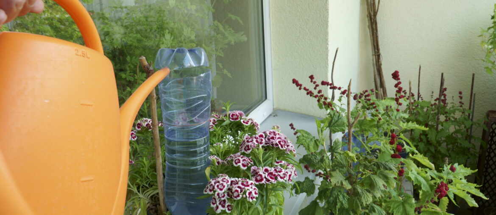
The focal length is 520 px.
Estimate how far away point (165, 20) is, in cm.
105.4
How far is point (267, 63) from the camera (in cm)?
150.9
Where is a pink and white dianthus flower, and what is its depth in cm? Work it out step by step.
Location: (274, 173)
Edge pixels: (252, 176), (295, 170)
Span in the image = √((295 - 252)² + (176 - 170)²) = 43 px
Physical span ≈ 7.2 cm
Distance = focal length × physical span / span in the image = 520 × 7.2 / 43 = 87.1 cm
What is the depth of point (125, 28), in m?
0.96
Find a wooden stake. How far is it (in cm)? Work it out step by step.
Location: (349, 116)
Edge pixels: (349, 79), (349, 151)
Span in the image = 151 - 79 = 72 px
Physical span ≈ 14.0 cm
Distance = focal length × physical span / span in the image = 520 × 14.0 / 72 = 101.1 cm
